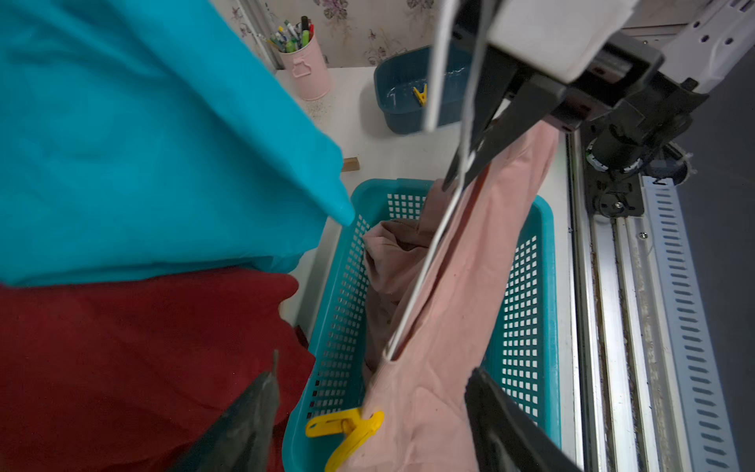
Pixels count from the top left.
Prompt: how far to strafe and how far to raise or lower to aim at the yellow clothespin located at (344, 421)
[cm] Round it.
Response: 2 cm to the left, then 9 cm down

Prompt: Is the gripper to the left of the basket located at (520, 361) in the image?
Response: yes

Prompt: If the gripper moves 7 cm in the direction it points, is it still short of the yellow clothespin located at (344, 421), or not?
Response: no

Prompt: How much reach is still needed along the approach axis to get level with the basket located at (520, 361), in cm? Round it.
Response: about 15 cm

